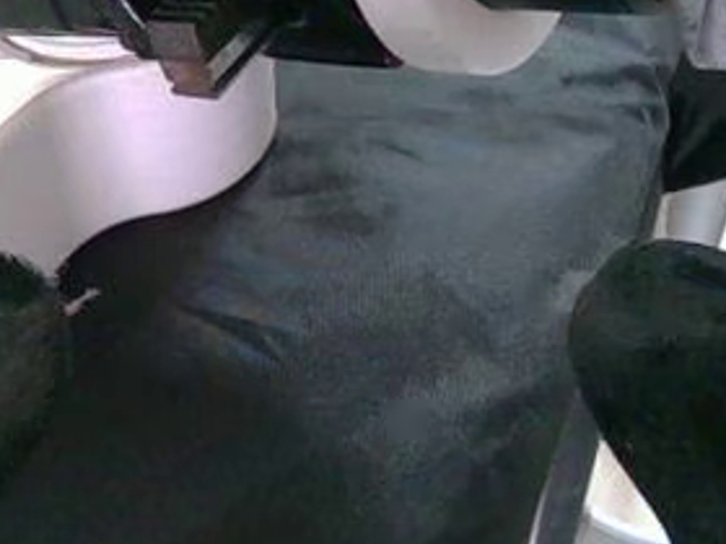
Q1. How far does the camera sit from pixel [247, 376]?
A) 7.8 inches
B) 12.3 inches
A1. A

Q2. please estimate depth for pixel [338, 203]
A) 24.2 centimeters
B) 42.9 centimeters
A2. A

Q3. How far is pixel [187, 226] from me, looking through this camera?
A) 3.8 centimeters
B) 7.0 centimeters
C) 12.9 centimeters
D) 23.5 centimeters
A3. D

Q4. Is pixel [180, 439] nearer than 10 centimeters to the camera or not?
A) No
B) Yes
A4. A

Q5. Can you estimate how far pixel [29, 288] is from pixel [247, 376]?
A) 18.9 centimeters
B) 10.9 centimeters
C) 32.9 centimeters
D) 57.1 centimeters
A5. B

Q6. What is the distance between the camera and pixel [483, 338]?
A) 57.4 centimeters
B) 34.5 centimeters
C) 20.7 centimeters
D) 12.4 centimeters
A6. C

